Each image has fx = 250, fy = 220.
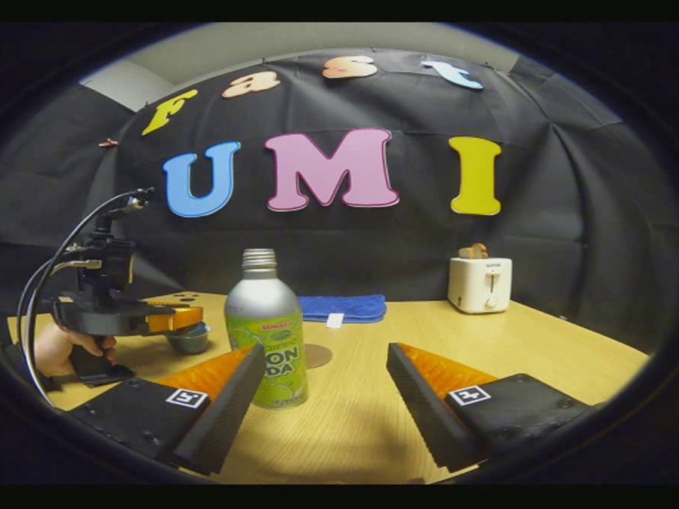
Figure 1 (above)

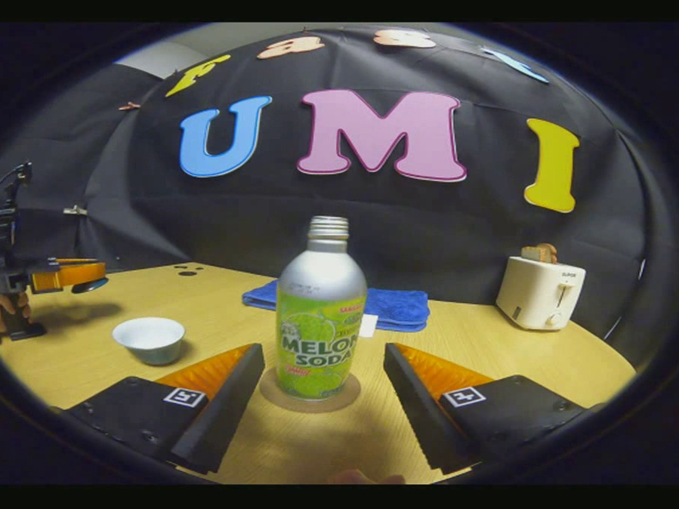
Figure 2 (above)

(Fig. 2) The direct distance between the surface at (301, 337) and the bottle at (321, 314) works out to 25 mm.
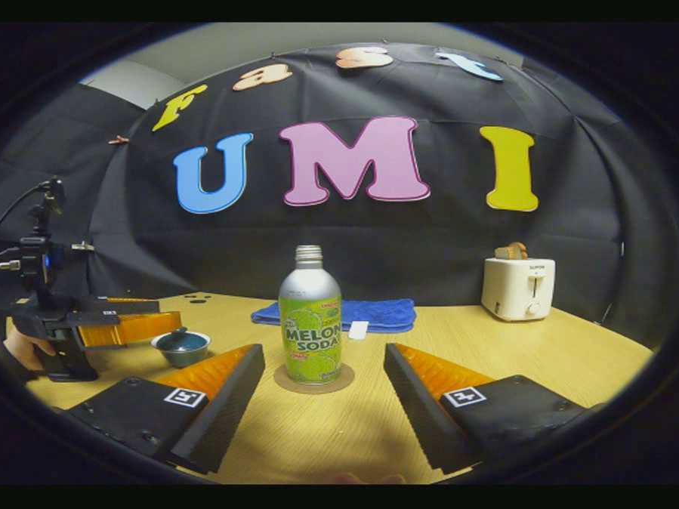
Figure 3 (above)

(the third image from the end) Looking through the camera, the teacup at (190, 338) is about 259 mm away.
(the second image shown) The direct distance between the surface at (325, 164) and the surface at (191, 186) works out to 364 mm.
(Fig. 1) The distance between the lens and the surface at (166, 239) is 629 mm.
